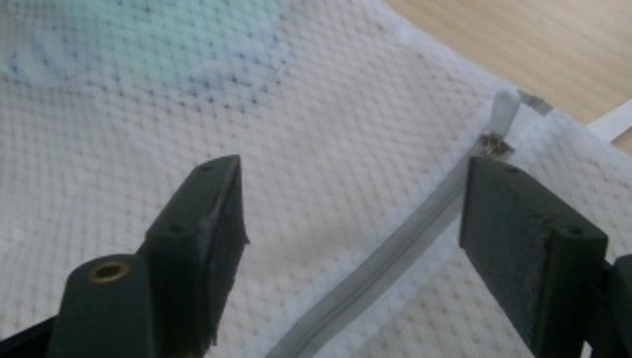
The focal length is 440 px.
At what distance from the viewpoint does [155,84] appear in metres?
0.209

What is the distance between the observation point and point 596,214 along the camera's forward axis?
183mm

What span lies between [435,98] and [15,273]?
19.9cm

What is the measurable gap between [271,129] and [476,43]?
0.117 meters

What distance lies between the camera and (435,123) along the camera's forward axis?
0.205 m

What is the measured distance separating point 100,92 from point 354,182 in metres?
0.131

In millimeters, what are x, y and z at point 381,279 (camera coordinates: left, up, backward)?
(-25, -39, -174)

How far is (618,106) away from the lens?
0.684ft

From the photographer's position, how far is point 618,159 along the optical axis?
0.193 meters

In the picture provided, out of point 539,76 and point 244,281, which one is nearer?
point 244,281

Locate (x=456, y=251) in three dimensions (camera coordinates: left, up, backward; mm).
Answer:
(-56, -29, -178)

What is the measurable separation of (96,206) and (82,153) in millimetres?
29

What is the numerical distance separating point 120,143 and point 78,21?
7.7cm

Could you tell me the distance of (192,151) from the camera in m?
0.199

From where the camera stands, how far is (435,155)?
19.8 cm

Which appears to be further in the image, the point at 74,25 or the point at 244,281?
the point at 74,25

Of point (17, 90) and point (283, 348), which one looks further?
point (17, 90)

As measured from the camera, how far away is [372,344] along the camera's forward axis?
0.163 m

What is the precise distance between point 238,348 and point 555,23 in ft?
0.735

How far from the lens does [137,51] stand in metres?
0.211

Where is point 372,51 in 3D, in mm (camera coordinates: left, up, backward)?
(-29, 66, -225)
